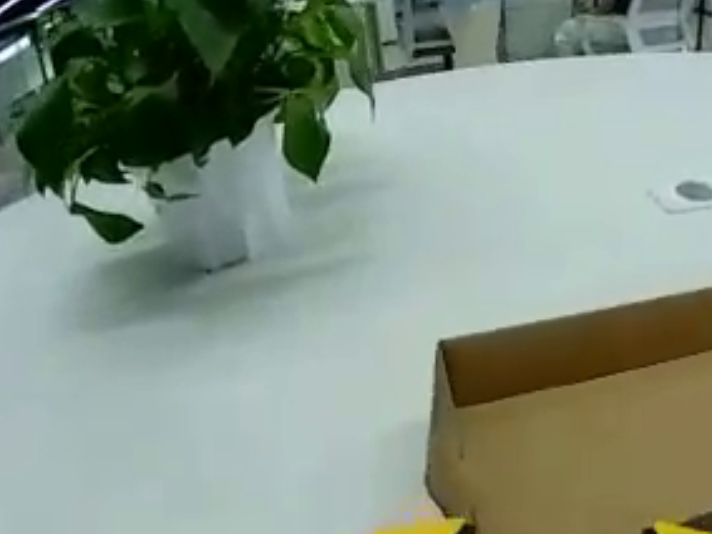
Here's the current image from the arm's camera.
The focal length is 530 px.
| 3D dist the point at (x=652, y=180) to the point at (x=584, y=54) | 2422 millimetres |
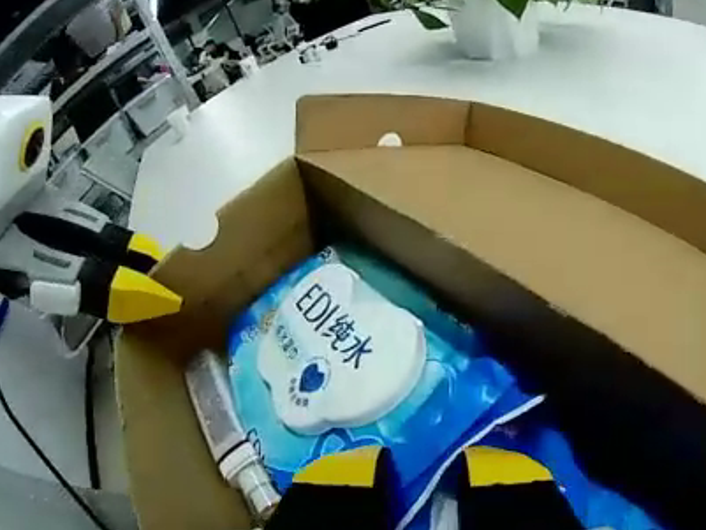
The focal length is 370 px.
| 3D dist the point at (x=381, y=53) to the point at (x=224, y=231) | 693 millimetres |
